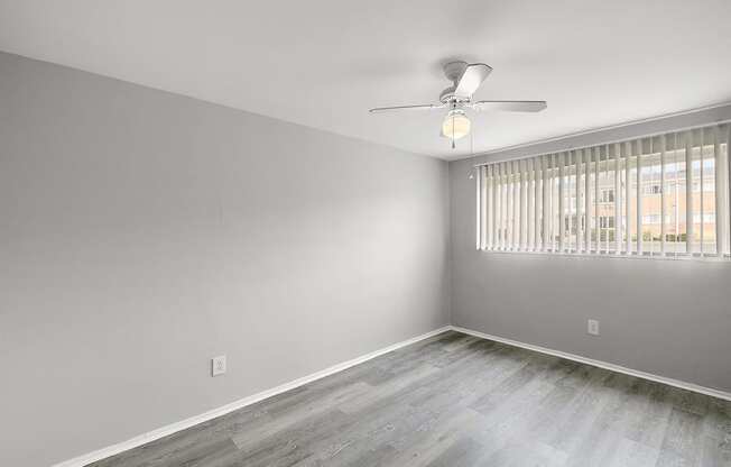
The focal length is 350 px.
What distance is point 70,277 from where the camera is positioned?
1.97 m

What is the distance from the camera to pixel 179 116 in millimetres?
2371

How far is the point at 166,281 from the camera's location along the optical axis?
2.29 meters

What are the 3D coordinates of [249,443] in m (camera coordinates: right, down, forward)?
(-0.73, 1.32, 2.17)

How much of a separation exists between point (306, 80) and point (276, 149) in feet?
2.72

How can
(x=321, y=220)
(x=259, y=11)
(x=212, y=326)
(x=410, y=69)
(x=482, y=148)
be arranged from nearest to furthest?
(x=259, y=11)
(x=410, y=69)
(x=212, y=326)
(x=321, y=220)
(x=482, y=148)

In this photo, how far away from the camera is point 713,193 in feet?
8.93

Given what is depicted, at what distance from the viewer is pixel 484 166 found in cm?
424

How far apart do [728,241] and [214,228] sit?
390 centimetres

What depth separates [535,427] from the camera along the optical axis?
234 centimetres

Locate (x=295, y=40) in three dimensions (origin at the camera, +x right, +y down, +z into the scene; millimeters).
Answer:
(-353, -968, 1744)

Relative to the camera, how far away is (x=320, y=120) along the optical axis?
295 centimetres

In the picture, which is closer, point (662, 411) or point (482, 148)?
point (662, 411)

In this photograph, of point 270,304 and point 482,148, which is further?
point 482,148

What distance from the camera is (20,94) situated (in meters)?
1.84

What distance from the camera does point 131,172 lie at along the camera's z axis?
218cm

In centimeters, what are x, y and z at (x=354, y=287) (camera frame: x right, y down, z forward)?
(-11, 54, 346)

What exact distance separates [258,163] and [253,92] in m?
0.57

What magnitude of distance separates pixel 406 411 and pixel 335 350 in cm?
96

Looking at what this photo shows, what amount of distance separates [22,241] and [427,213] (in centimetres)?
358

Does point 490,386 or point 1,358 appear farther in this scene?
point 490,386

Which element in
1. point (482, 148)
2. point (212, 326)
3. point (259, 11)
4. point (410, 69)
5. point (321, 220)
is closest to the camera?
point (259, 11)

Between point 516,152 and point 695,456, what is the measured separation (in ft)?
9.57
